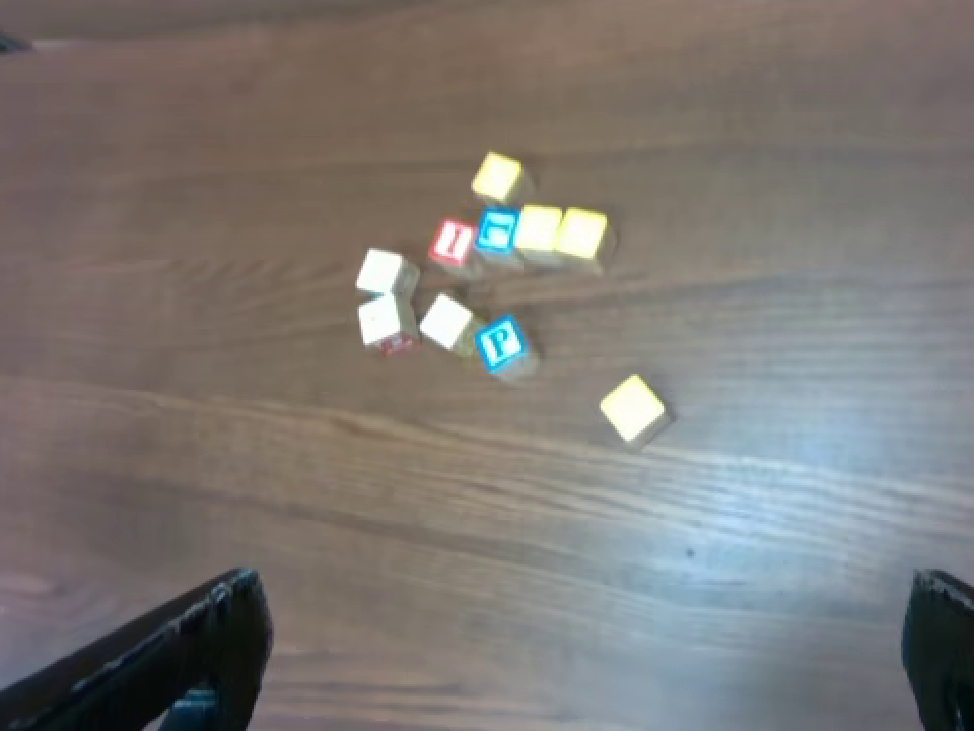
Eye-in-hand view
[INFO] the pale block seen at (388, 275) distance from fingertips: 41.8 centimeters
[INFO] sideways alignment to the yellow block seen at (496, 181): 6.4 centimeters to the left
[INFO] the blue-bordered block seen at (496, 232) horizontal offset from tool tip: 6.3 centimeters to the left
[INFO] jaw tips to the yellow block seen at (496, 181) forward along the approach axis: 40.7 centimeters
